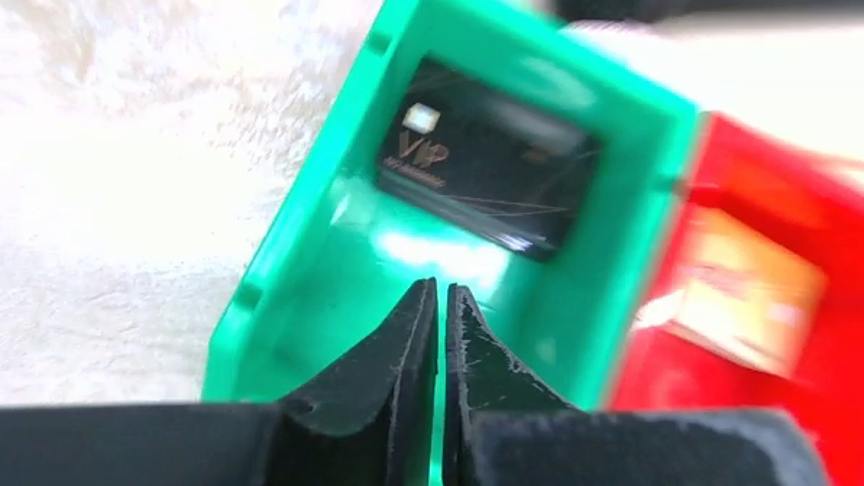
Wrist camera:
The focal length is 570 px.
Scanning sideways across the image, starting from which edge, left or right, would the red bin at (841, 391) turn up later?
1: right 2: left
2
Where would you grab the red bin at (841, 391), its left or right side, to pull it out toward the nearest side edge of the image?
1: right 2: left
1
